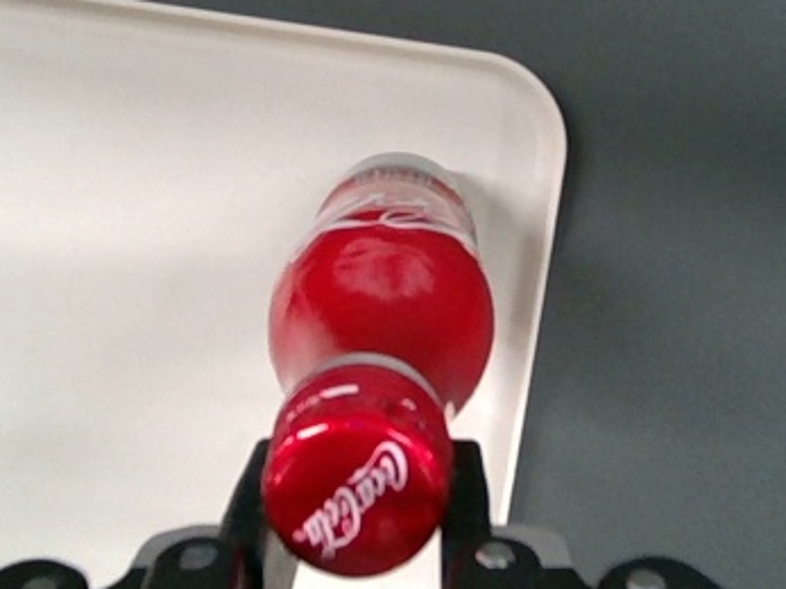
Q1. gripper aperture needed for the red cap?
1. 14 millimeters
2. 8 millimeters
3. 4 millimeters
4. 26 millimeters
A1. 4

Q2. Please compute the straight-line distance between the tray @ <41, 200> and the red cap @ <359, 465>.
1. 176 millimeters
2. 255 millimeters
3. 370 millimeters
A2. 2

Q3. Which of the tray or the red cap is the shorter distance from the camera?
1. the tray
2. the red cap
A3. 2

